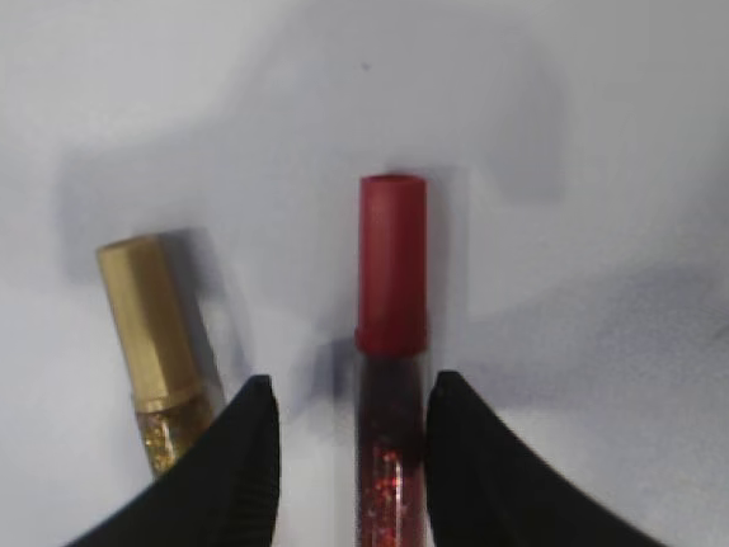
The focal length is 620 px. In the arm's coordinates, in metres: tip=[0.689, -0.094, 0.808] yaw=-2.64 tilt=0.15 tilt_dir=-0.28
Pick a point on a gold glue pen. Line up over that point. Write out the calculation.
Gold glue pen: pixel (159, 348)
Going straight down, the gripper lands at: (348, 391)
Error right in the picture ≈ -0.035 m
Error up in the picture ≈ 0.009 m
Picture right, in the arm's axes = (cos(yaw), sin(yaw)) = (cos(-2.64), sin(-2.64)) = (-0.877, -0.481)
Picture up, in the arm's axes = (-sin(yaw), cos(yaw)) = (0.481, -0.877)
Move = error right × picture right + error up × picture up = -0.035 × (-0.877, -0.481) + 0.009 × (0.481, -0.877) = (0.035, 0.009) m
Target = tip + move = (0.689, -0.094) + (0.035, 0.009) = (0.724, -0.085) m
Length of the move = √(0.035² + 0.009²) = 0.036 m
Lined up to begin with (within 0.02 m)? 0.036 ≥ 0.02, so no
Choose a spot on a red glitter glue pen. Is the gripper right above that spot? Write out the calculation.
Red glitter glue pen: pixel (390, 362)
Going straight down, the gripper lands at: (348, 391)
Error right in the picture ≈ 0.008 m
Error up in the picture ≈ 0.009 m
Picture right, in the arm's axes = (cos(yaw), sin(yaw)) = (cos(-2.64), sin(-2.64)) = (-0.877, -0.481)
Picture up, in the arm's axes = (-sin(yaw), cos(yaw)) = (0.481, -0.877)
Move = error right × picture right + error up × picture up = 0.008 × (-0.877, -0.481) + 0.009 × (0.481, -0.877) = (-0.003, -0.012) m
Target = tip + move = (0.689, -0.094) + (-0.003, -0.012) = (0.686, -0.106) m
Length of the move = √((-0.003)² + (-0.012)²) = 0.012 m
Lined up (within 0.02 m)? 0.012 < 0.02, so yes
